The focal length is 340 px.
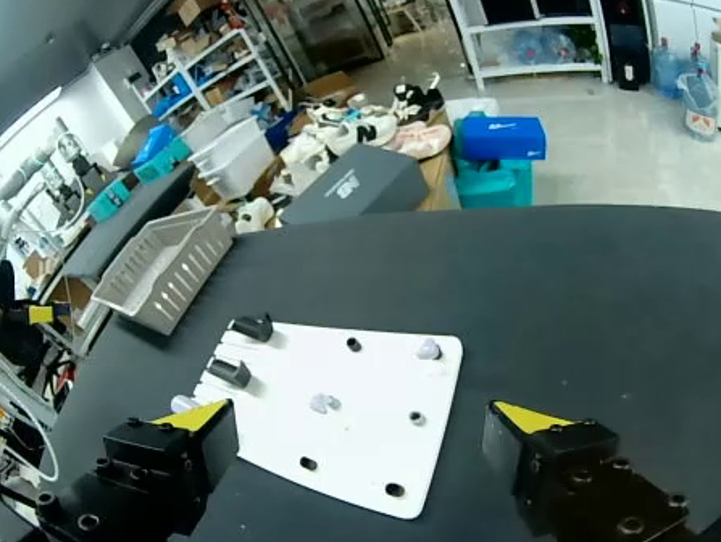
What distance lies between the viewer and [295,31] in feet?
9.968

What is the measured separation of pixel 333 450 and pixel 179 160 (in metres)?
2.370

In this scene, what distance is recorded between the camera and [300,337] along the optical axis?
0.361m

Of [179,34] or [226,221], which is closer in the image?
[226,221]

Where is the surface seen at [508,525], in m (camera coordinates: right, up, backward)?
(0.103, -0.175, -0.170)

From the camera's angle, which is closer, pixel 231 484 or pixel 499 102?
pixel 231 484

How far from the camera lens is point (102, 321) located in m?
2.508

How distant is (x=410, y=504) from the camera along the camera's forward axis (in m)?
0.204

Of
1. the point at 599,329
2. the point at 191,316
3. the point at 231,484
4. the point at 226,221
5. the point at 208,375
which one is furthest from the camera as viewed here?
the point at 226,221

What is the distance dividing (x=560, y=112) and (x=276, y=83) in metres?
2.747

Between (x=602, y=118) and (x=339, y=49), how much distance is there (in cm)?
385.4

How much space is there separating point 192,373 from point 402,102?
1.247 m

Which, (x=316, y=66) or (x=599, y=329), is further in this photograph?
(x=316, y=66)

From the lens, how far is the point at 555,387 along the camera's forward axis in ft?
0.732

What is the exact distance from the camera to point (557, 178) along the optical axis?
1.494m

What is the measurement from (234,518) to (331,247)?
35.6 centimetres

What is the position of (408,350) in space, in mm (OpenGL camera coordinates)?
(43, -72, -298)

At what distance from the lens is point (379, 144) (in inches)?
38.24

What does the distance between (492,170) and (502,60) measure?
2025 millimetres

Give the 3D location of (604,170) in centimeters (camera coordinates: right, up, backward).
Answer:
(126.8, 53.8, -139.2)

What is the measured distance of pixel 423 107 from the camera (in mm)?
1162

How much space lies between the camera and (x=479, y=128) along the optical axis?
3.887 feet

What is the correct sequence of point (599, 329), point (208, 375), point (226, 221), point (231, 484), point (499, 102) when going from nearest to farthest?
point (599, 329) → point (231, 484) → point (208, 375) → point (226, 221) → point (499, 102)
